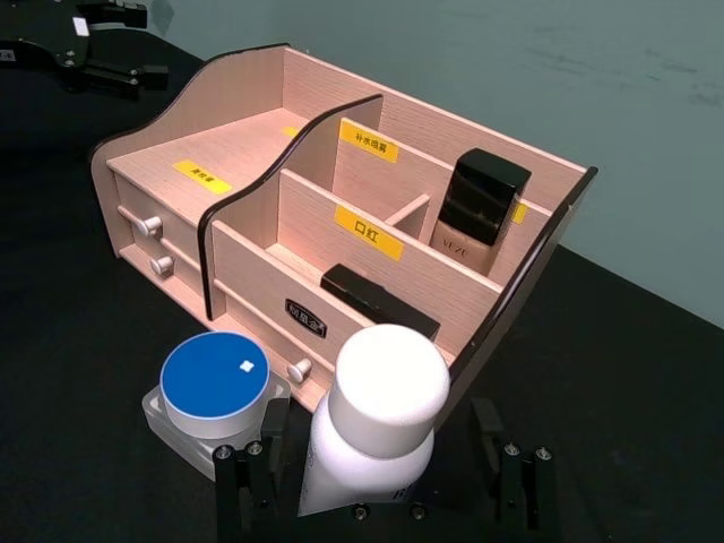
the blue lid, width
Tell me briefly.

Around 5.3 centimeters across.

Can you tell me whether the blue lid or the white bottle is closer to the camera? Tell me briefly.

The white bottle.

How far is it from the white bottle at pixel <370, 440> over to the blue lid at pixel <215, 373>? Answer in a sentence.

It's about 12.2 centimeters.

